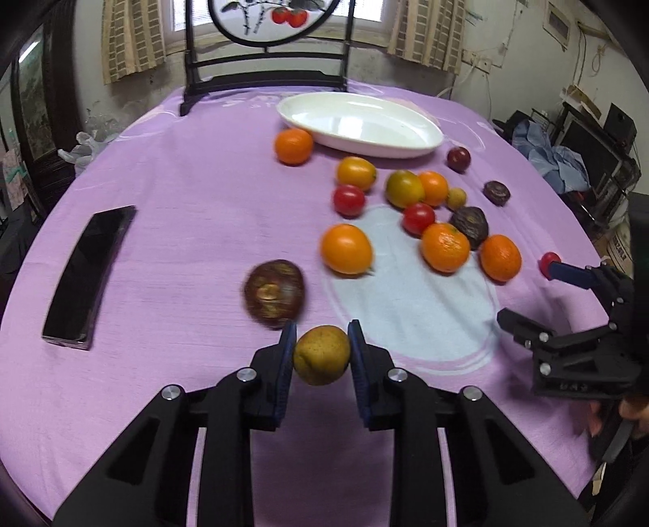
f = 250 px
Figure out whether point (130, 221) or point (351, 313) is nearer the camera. point (351, 313)
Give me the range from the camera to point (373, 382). 72 millimetres
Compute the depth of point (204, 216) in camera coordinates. 211 millimetres
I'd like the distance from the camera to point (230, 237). 198 millimetres
